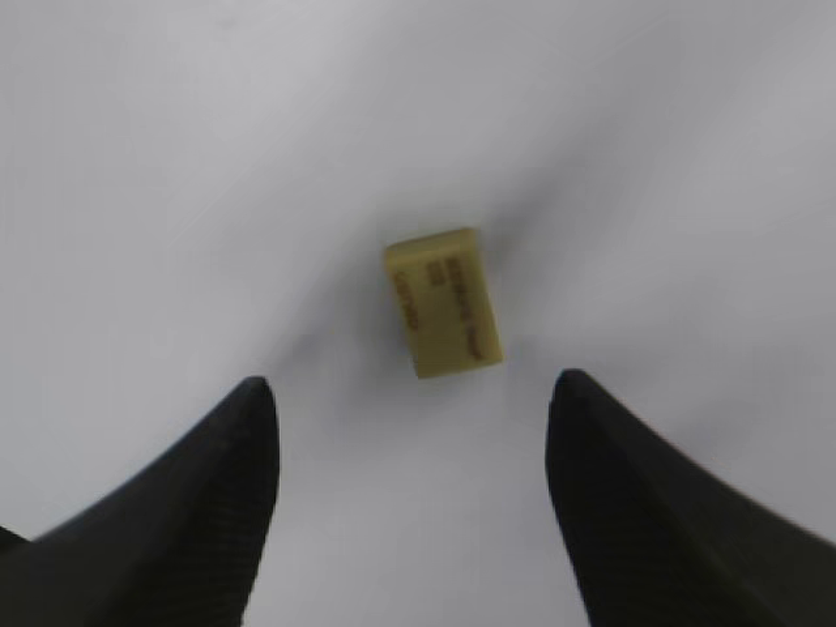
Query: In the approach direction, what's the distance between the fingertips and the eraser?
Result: about 1.0 inches
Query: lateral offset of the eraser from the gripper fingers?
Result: right by 0.2 inches
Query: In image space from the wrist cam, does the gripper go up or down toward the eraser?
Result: up
